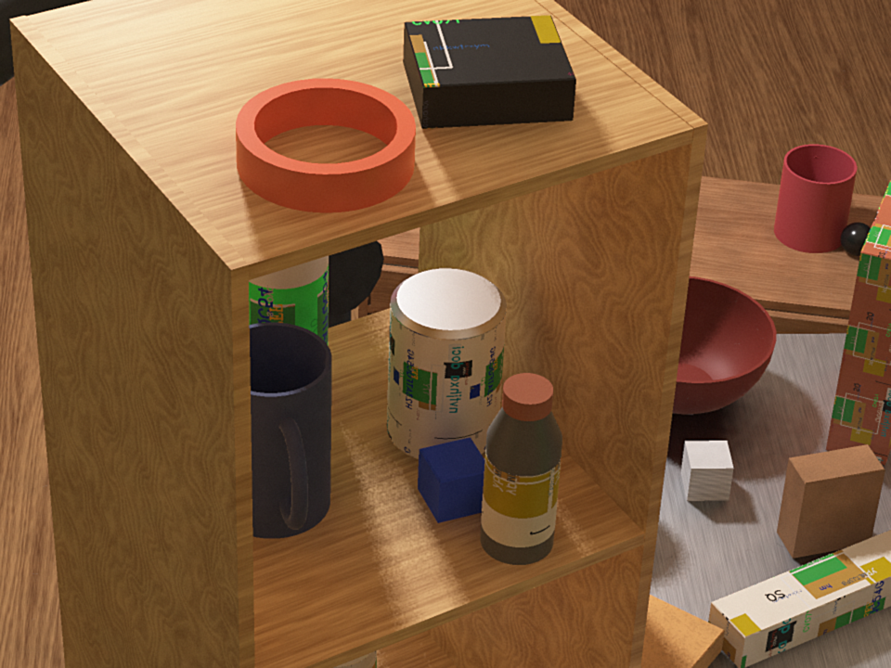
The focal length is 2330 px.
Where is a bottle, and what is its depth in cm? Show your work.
Position in the image: (522, 473)
Edge pixels: (484, 466), (559, 471)
Size in the image = sqrt((559 - 484)**2 + (471 - 466)**2) = 75 px
Actual size ~ 4.6 cm
Distance = focal length * actual size / size in the image = 2330 * 4.6 / 75 = 142.9 cm
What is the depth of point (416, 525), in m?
1.47
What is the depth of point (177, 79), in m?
1.31
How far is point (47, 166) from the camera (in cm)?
137.7
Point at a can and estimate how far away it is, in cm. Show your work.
Position in the image: (445, 359)
Edge pixels: (444, 442), (449, 269)
Size in the image = sqrt((449 - 444)**2 + (442 - 269)**2) = 173 px
Actual size ~ 11.2 cm
Distance = focal length * actual size / size in the image = 2330 * 11.2 / 173 = 150.8 cm
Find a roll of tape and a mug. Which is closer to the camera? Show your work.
Roll of tape: pixel (319, 178), depth ~ 120.0 cm
Mug: pixel (290, 429), depth ~ 138.9 cm
Depths: 120.0 < 138.9
Closer to the camera: roll of tape
